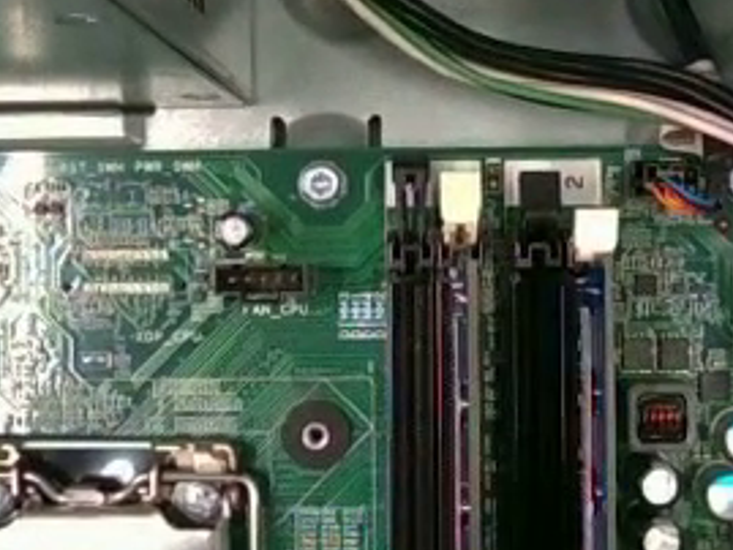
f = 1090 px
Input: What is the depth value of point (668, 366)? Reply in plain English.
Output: Around 18.0 cm.
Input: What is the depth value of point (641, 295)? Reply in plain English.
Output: Around 18.2 cm.
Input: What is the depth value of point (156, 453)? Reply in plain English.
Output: Around 18.7 cm.
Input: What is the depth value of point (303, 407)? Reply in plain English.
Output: Around 18.6 cm.
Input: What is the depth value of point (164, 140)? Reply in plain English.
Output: Around 19.3 cm.
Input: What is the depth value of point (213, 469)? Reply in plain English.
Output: Around 18.7 cm.
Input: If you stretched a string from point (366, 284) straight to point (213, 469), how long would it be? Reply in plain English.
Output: About 4.1 cm, straight-line.
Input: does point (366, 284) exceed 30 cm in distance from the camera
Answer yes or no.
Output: no
